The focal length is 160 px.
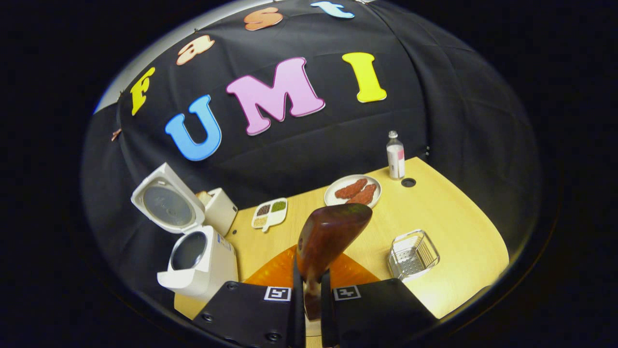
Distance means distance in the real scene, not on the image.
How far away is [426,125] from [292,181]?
0.880 m

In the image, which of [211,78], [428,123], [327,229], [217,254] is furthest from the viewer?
[428,123]

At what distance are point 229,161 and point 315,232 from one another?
0.729 m

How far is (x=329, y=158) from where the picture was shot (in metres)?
0.723

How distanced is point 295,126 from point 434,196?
61.4 cm

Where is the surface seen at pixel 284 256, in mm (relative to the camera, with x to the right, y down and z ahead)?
(-21, 71, 109)

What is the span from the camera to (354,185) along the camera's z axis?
570 millimetres

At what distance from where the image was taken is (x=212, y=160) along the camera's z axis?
65.8 cm

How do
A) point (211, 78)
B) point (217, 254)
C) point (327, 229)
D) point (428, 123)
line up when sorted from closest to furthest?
1. point (327, 229)
2. point (217, 254)
3. point (211, 78)
4. point (428, 123)

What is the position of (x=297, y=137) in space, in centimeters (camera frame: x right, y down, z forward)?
(-5.3, -19.7, 65.7)

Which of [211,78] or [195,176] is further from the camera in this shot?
[195,176]

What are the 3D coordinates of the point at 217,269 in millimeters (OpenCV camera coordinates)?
(-228, 257, 266)

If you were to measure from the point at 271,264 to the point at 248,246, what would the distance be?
1.602ft

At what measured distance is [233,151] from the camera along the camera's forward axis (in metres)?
0.651

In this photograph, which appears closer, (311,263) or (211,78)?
(311,263)

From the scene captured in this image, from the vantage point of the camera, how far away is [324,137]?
66.7 centimetres

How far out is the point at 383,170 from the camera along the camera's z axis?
61.3 centimetres

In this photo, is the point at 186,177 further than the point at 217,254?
Yes

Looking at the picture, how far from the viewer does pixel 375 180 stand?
53.3 centimetres

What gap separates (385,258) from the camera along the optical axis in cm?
29.4

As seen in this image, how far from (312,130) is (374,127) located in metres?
0.307

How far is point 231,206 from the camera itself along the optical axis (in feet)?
2.181

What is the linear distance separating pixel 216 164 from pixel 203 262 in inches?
22.03
